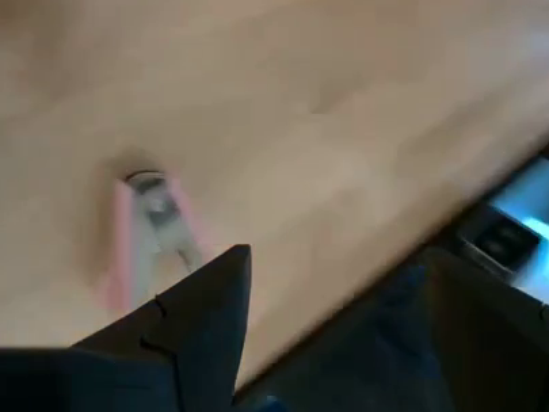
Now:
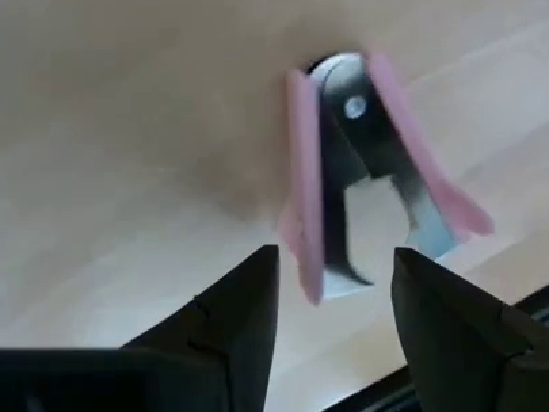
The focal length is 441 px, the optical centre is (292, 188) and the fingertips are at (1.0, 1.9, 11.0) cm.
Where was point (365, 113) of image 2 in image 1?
[164, 210]
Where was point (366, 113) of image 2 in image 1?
[165, 210]
